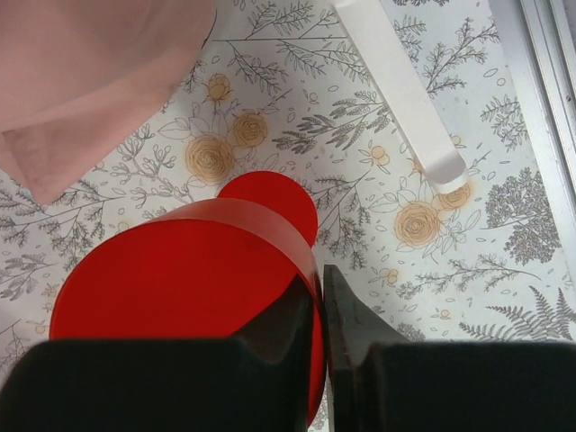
Along the camera's viewing axis, the spot at pixel <511, 369> is 1.2in out.
Of the spot at pixel <473, 35> and the spot at pixel <469, 308>, nearest the camera position is the spot at pixel <473, 35>.
The distance between the lens and the spot at pixel <147, 293> is 5.6in.
In camera coordinates, the spot at pixel <407, 284> has a depth of 13.5in.
Measured from the camera, the spot at pixel <133, 166> is 12.9in away.
From where the picture was taken, the spot at pixel <407, 202> is about 12.7in away.
